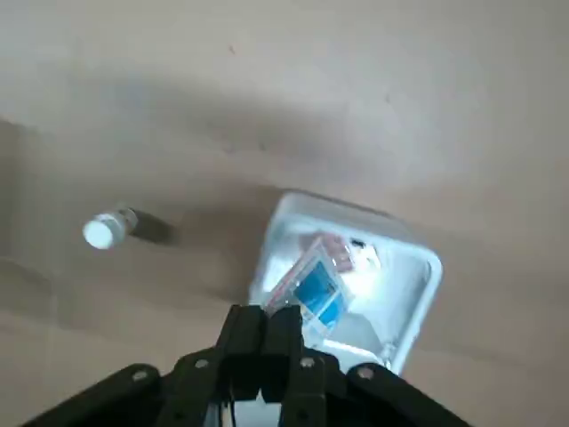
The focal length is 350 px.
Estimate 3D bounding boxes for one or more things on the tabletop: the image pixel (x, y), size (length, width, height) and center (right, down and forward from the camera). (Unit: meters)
white capped bottle: [106, 230], [0.035, 0.029, 0.064], [-0.184, 0.014, 0.377] m

